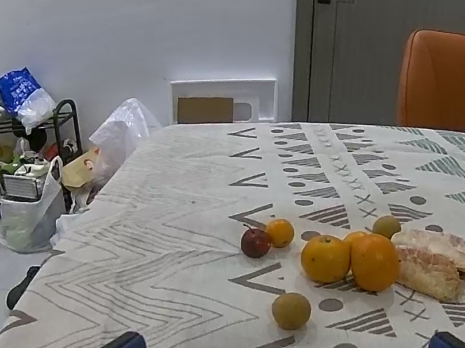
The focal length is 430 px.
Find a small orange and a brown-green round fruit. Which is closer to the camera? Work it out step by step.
Small orange: at (279, 232), depth: about 36.6 cm
Brown-green round fruit: at (290, 310), depth: about 28.2 cm
Depths: 28.2 < 36.6
Closer: brown-green round fruit
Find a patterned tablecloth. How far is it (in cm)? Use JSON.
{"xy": [177, 254], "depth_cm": 35.3}
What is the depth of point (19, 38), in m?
1.530
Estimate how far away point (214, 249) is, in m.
0.361
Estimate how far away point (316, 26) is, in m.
1.640
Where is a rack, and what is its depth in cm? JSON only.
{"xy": [66, 110], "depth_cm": 171.0}
